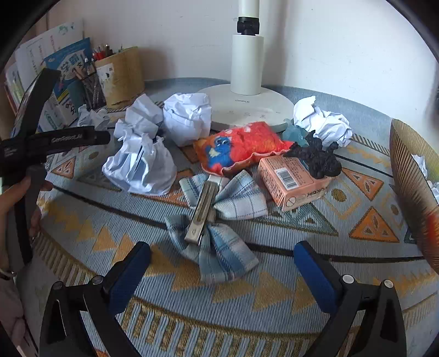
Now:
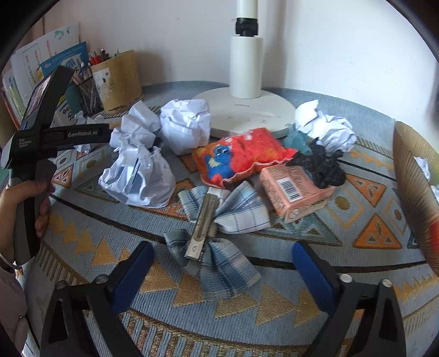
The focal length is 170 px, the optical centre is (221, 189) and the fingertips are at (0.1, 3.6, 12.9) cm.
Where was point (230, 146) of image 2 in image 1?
[230, 137]
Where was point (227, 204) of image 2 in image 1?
[226, 191]
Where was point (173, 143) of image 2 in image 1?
[175, 134]
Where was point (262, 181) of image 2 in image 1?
[261, 171]
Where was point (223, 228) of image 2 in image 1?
[222, 214]
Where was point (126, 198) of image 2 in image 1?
[128, 185]
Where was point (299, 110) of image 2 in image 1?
[297, 106]
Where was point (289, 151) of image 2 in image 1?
[287, 143]
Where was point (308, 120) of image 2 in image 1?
[306, 115]
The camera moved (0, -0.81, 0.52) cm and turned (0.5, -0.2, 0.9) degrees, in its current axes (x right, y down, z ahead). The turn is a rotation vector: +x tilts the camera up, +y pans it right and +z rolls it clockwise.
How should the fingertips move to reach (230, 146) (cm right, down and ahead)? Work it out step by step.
Same point in image 1: (230, 137)
Lens distortion: small
With the camera's turn undone = (230, 137) rotated by (-0.5, 0.2, -0.9) degrees = (230, 138)
Disparity in y = 138 - 146 = -8 px, too small to triangulate
Depth: about 13.7 cm
Right of the camera = (x - centre x) * depth / focal length = (230 - 221) * 13.7 / 170 = 0.7 cm
Down from the camera = (y - centre y) * depth / focal length = (146 - 189) * 13.7 / 170 = -3.5 cm
Offset = (right, down, depth) - fingertips = (0.7, -3.5, 13.7) - (0.1, 3.6, 12.9) = (0.6, -7.1, 0.8) cm
Would closing now pinch that exact spot? no
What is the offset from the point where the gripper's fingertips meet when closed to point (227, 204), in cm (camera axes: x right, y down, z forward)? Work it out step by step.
Same point in image 1: (226, 191)
Lens distortion: small
With the camera's turn undone = (226, 191) rotated by (-0.5, 0.2, -0.9) degrees = (227, 192)
Disparity in y = 192 - 204 = -12 px
Pixels from centre = 192 - 189 = 3 px
Depth = (focal length * move down - pixels from centre * move ahead) / disparity = (170 * (-0.81) - 3 * 0.52) / (-12) = (-137.7 - 1.56) / (-12) = -139.26 / (-12) = 11.6 cm
Right of the camera = (x - centre x) * depth / focal length = (227 - 221) * 11.6 / 170 = 0.4 cm
Down from the camera = (y - centre y) * depth / focal length = (204 - 189) * 11.6 / 170 = 1.0 cm
Offset = (right, down, depth) - fingertips = (0.4, 1.0, 11.6) - (0.1, 3.6, 12.9) = (0.3, -2.6, -1.3) cm
Would closing now pinch that exact spot? no
